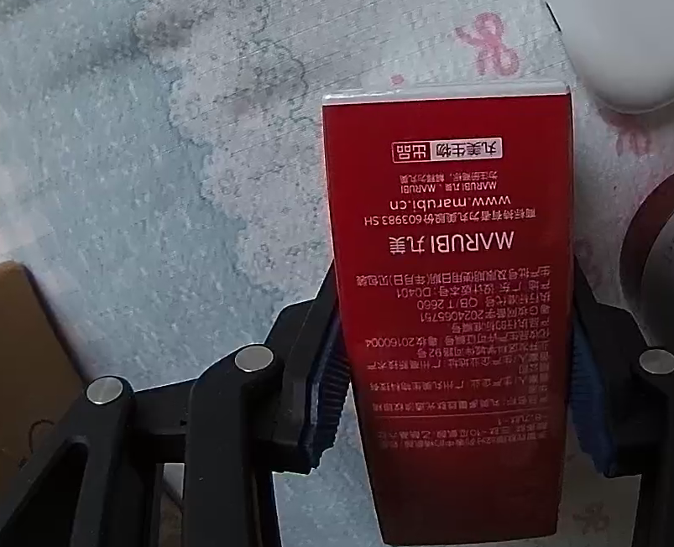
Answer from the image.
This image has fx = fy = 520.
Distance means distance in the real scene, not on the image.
the spot at (628, 198) / the spot at (452, 356) distance = 6.2 cm.
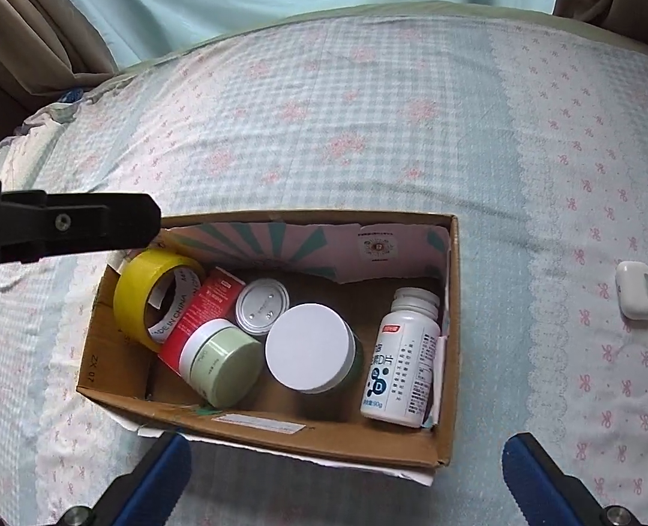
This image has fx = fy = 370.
the spot at (283, 501) / the spot at (123, 387) distance = 19.3 cm.
